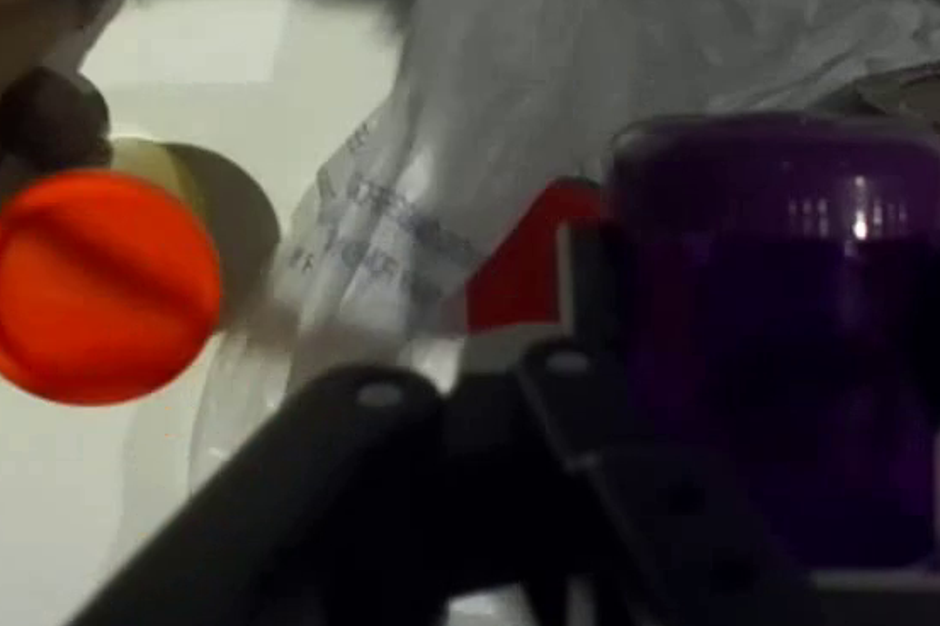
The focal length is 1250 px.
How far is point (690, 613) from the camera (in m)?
0.083
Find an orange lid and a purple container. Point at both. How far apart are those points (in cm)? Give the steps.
Orange lid: pixel (89, 279), depth: about 25.8 cm
Purple container: pixel (784, 211), depth: about 15.5 cm
Difference across the image: about 12.6 cm
Depth difference = 25.8 - 15.5 = 10.3 cm
Total distance = sqrt(difference across the image^2 + depth difference^2) = sqrt(12.6^2 + 10.3^2) = 16.3 cm
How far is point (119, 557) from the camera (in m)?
0.339
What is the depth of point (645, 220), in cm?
16.1
